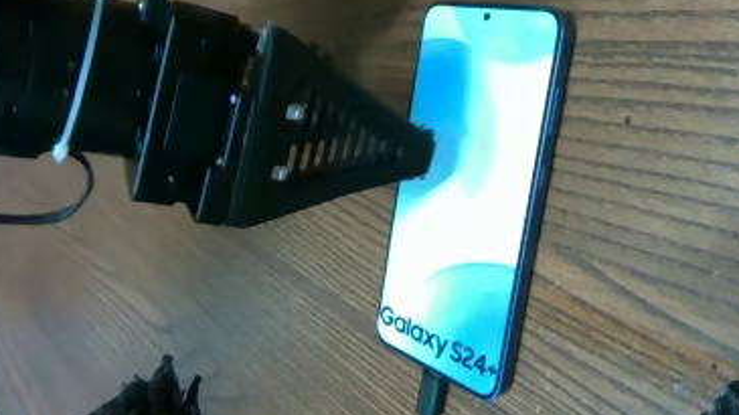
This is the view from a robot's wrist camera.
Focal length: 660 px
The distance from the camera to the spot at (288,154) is 237 mm.
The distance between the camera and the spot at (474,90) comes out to 266 mm.
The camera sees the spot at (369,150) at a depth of 254 mm.
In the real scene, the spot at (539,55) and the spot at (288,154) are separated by 100 mm, point to point.
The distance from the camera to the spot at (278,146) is 233 mm.
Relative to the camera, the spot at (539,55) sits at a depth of 241 mm.
